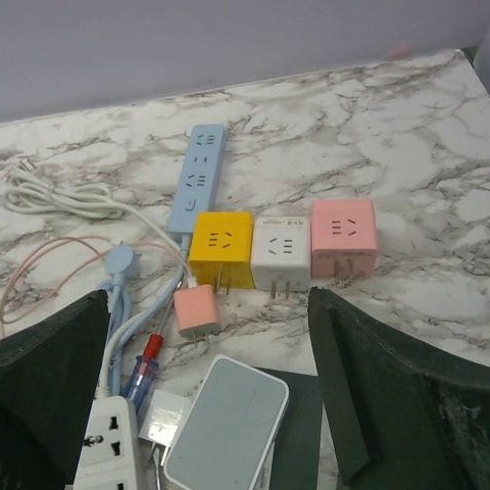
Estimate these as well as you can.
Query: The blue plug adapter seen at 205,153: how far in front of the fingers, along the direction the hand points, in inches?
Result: 13.2
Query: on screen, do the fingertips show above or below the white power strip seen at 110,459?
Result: Above
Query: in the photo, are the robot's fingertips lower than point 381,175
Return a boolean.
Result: True
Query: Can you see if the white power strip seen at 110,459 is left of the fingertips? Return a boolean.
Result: True
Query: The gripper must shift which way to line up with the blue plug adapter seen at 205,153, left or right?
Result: left
